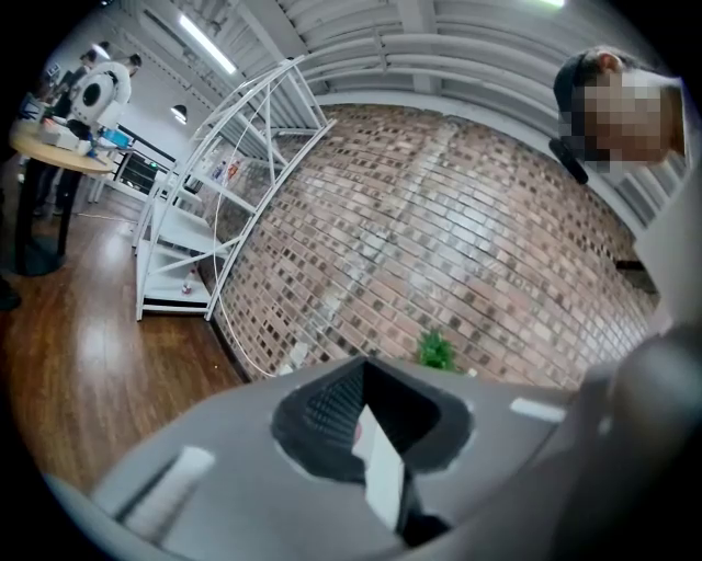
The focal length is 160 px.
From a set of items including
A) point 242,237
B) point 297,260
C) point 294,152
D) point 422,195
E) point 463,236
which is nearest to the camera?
point 463,236

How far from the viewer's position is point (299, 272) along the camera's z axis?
2.767 ft

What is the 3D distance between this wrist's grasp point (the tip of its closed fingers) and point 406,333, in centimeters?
58.9

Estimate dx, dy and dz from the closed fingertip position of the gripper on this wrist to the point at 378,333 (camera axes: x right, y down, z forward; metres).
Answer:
(0.100, 0.176, 0.558)

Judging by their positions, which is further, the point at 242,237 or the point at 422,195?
the point at 242,237

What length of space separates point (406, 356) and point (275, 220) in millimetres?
1060

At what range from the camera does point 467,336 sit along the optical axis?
21.92 inches

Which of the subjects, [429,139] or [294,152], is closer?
[429,139]

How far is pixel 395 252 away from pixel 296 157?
0.990m

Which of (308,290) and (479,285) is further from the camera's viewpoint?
(308,290)

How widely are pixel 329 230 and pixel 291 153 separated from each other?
91.0 centimetres

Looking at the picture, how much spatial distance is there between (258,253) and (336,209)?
0.572 m

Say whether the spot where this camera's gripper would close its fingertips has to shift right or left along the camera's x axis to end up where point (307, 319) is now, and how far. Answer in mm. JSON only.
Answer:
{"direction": "left", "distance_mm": 229}

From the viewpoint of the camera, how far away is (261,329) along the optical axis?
851 mm

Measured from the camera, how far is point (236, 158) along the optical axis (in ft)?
4.194

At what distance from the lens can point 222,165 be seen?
1.160m

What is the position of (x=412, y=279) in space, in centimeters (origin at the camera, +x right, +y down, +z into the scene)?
(24.9, 0.5, 66.8)

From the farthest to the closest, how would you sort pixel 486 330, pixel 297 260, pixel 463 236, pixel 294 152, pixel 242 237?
pixel 294 152 > pixel 242 237 > pixel 297 260 > pixel 463 236 > pixel 486 330

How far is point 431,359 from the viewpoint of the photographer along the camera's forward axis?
44.3 cm

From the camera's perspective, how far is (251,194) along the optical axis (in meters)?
1.155

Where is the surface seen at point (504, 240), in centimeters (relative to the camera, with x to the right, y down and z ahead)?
(65.4, -16.7, 56.3)

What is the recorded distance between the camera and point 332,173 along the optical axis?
0.914m

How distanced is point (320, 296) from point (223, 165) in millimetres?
1638

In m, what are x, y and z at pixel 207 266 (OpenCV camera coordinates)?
(-1.238, -0.103, 1.146)

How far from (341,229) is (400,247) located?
310mm

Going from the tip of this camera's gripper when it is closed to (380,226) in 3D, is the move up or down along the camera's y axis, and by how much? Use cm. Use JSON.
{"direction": "up", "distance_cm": 30.3}

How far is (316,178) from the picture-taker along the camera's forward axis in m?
0.949
